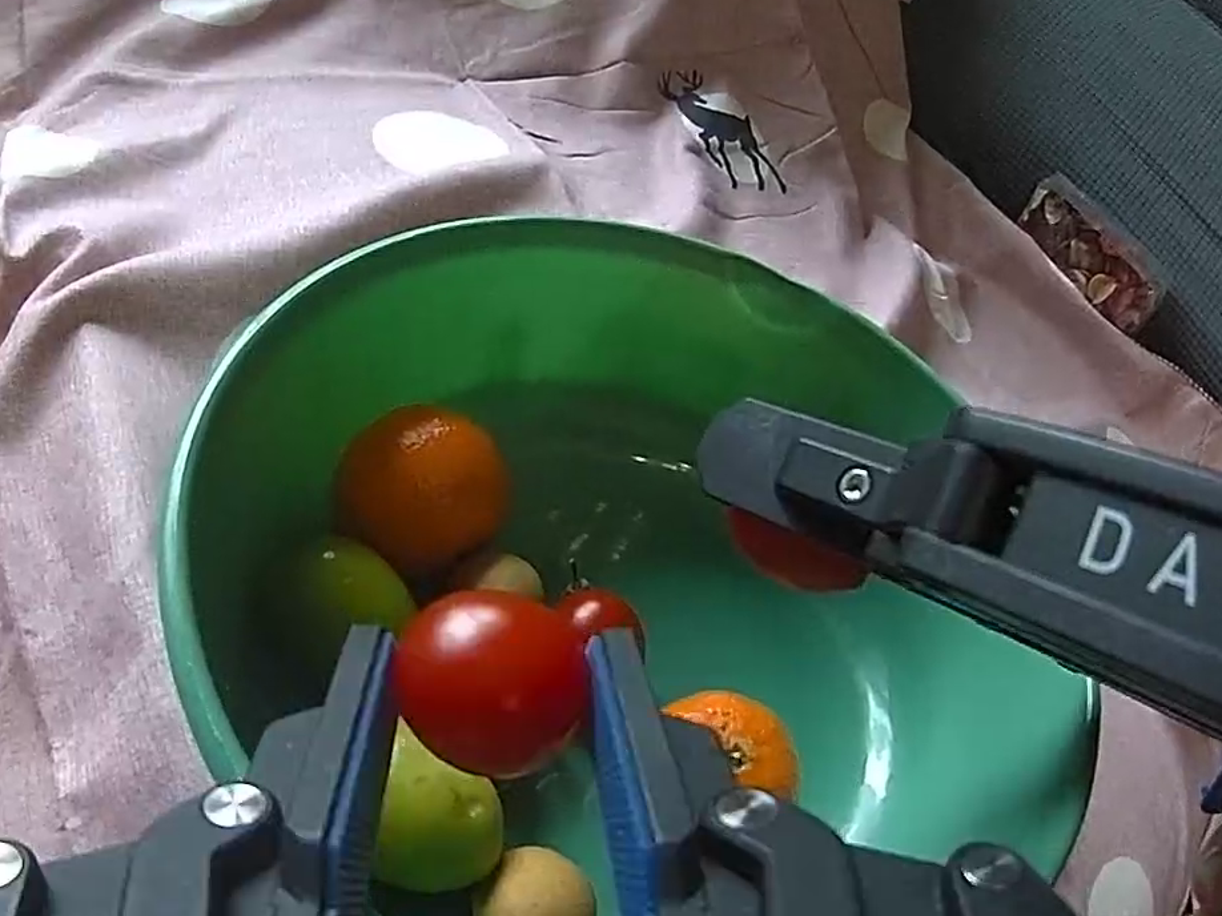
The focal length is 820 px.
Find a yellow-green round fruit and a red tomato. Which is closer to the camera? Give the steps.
Yellow-green round fruit: at (538, 896), depth: about 15.1 cm
Red tomato: at (486, 669), depth: about 10.9 cm
Depths: 10.9 < 15.1
Closer: red tomato
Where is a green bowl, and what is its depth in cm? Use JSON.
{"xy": [598, 344], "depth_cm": 24.9}
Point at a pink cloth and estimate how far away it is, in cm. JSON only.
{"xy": [5, 67], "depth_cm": 33.6}
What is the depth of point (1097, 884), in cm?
20.0
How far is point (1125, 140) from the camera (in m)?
0.480
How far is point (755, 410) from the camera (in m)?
0.137
